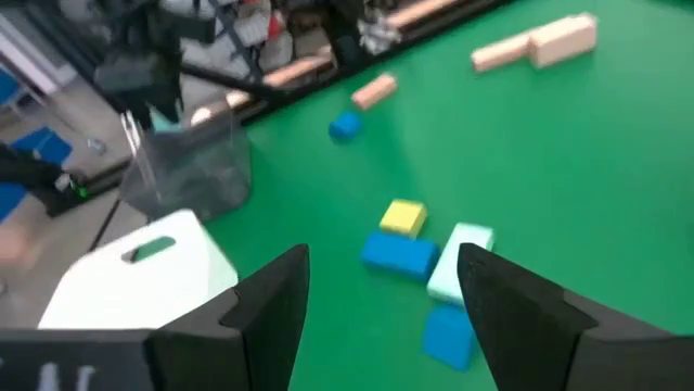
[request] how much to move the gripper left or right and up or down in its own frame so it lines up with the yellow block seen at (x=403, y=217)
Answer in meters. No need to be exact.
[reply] Right: 0.04m / down: 0.07m.
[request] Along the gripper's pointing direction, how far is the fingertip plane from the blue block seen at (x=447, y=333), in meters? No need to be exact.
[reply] 0.09m.
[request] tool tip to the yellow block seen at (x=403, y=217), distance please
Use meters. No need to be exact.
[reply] 0.20m.
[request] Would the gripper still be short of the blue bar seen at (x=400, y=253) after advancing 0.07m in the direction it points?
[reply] Yep.
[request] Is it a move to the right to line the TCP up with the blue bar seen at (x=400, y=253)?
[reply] Yep.
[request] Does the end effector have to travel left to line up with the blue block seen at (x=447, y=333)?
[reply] Nope.
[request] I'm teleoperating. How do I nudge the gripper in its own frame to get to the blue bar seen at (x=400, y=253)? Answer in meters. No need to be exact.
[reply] Right: 0.03m / down: 0.09m / forward: 0.15m.
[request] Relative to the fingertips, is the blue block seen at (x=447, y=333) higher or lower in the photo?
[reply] Lower.
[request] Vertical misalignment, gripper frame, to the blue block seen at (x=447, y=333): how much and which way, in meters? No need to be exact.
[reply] Down: 0.11m.
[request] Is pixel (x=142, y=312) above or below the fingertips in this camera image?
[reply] Below.
